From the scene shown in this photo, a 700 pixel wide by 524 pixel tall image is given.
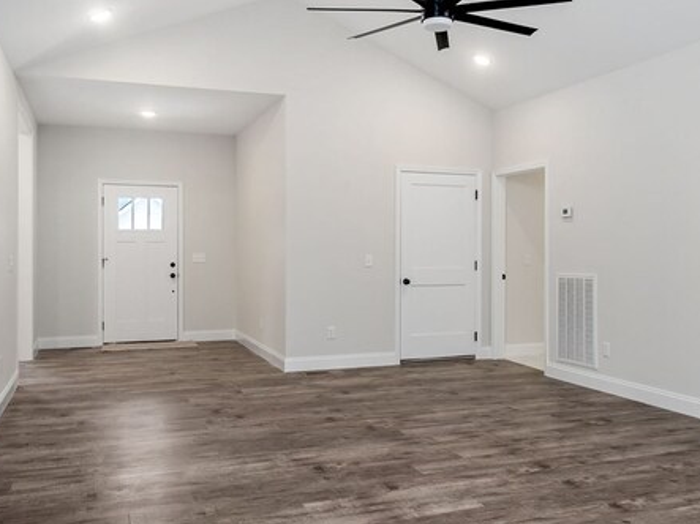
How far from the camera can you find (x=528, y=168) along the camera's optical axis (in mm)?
7032

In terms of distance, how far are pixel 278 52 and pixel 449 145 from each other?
2.07 m

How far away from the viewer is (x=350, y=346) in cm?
716

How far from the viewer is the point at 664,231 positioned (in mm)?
5266

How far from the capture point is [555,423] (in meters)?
4.84

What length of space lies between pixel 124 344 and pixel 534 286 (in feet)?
17.1

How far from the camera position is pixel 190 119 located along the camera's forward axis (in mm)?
8205

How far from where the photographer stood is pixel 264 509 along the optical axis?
3.30 metres

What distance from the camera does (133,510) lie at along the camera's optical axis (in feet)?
10.8

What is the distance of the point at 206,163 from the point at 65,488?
6.29m

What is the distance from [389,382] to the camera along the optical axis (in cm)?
640

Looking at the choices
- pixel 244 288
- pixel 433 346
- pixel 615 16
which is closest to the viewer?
pixel 615 16

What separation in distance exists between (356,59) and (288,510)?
511cm

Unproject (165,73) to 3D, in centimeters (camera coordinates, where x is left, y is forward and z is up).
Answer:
(173, 655, 177)

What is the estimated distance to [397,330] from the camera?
734 cm

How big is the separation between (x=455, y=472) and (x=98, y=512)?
1805mm

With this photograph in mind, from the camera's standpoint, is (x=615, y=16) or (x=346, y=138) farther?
(x=346, y=138)

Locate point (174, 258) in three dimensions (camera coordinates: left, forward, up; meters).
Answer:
(2.31, 9.31, 0.06)

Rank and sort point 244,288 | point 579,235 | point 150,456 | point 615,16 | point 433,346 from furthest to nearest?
1. point 244,288
2. point 433,346
3. point 579,235
4. point 615,16
5. point 150,456

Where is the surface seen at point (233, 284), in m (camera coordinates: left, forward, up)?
(1.59, 9.55, -0.31)

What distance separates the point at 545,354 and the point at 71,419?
424 centimetres

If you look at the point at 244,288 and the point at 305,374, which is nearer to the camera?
the point at 305,374

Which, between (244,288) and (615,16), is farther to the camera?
(244,288)
